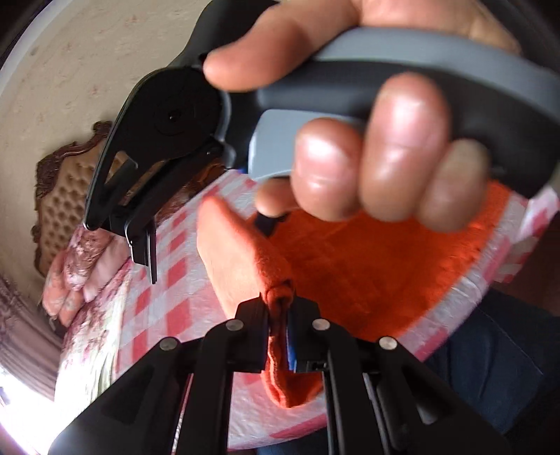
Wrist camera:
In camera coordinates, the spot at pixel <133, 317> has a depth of 0.339 meters.
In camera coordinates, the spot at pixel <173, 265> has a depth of 0.383 meters.
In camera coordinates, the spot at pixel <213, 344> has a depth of 0.067 meters.
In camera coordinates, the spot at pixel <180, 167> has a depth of 0.084 meters.
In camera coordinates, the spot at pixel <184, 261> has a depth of 0.372 meters.
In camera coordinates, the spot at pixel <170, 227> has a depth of 0.540 meters.
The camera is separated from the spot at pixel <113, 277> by 0.964 meters.
